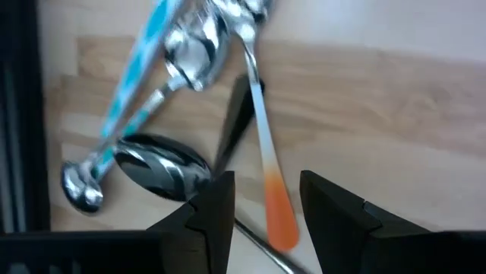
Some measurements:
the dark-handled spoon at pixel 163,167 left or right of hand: left
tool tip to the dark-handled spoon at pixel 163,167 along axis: 4.5 cm
